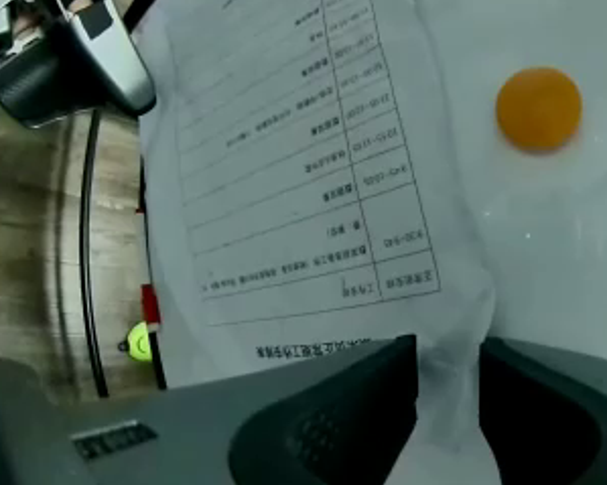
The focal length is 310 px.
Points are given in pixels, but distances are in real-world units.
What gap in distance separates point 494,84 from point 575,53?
0.107ft

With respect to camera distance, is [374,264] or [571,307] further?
[374,264]

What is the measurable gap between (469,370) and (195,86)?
0.228 metres

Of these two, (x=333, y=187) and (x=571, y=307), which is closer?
(x=571, y=307)

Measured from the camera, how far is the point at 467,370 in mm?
97

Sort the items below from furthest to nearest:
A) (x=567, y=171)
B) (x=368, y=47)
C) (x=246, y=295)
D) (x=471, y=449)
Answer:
(x=246, y=295) > (x=368, y=47) > (x=471, y=449) > (x=567, y=171)

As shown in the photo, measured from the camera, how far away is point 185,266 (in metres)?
0.228

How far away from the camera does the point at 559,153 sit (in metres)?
0.070

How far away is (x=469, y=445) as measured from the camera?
0.096m

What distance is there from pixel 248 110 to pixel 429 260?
128 millimetres

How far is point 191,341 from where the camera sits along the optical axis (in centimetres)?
23.4

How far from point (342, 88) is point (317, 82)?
0.013 m

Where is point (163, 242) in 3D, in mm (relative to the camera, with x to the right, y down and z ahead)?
(-104, 2, 244)

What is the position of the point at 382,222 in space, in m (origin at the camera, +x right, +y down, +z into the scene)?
(0.031, -0.008, 0.123)

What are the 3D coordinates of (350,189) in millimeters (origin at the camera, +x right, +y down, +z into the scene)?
(19, -23, 134)

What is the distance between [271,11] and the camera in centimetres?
16.4

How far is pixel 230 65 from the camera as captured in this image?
0.184 metres

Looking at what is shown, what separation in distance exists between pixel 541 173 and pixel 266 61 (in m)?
0.153

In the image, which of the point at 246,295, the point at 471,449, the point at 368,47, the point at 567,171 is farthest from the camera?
the point at 246,295

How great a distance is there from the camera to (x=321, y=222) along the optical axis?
145 millimetres

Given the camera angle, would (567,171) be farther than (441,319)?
No

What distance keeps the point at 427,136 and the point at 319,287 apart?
3.42 inches

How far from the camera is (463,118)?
94 mm
